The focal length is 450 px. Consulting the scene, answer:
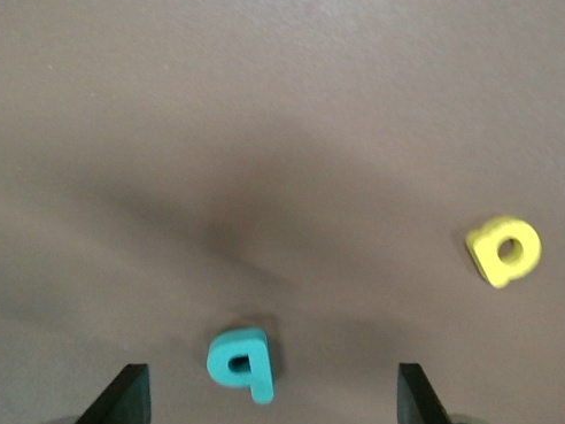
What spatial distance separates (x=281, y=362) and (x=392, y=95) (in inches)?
4.63

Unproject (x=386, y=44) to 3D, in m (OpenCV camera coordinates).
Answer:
(0.036, -0.059, 0.154)

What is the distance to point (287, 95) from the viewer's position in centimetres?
15.8

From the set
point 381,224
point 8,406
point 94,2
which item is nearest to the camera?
point 94,2

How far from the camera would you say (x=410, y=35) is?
153 millimetres

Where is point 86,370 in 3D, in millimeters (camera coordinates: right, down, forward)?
(-82, 66, 189)

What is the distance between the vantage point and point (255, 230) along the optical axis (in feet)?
0.566

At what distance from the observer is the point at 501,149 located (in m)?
0.165

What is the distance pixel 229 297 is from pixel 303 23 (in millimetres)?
107

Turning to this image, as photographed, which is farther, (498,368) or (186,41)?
(498,368)

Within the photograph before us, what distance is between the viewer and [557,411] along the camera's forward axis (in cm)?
20.2

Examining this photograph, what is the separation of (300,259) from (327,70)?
0.072 m

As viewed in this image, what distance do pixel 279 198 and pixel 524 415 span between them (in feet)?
0.508

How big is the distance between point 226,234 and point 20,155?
79 mm

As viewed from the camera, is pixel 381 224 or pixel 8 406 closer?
pixel 381 224

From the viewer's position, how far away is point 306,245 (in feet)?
0.573

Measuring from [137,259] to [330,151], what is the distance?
8.5 centimetres

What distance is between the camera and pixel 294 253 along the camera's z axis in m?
0.176

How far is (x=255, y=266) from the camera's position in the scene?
0.580 ft

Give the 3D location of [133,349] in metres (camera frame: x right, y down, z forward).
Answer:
(-0.061, 0.057, 0.187)

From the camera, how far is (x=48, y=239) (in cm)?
17.2

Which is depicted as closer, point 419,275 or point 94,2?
point 94,2

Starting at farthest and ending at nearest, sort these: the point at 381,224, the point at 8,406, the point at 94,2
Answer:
the point at 8,406 > the point at 381,224 > the point at 94,2
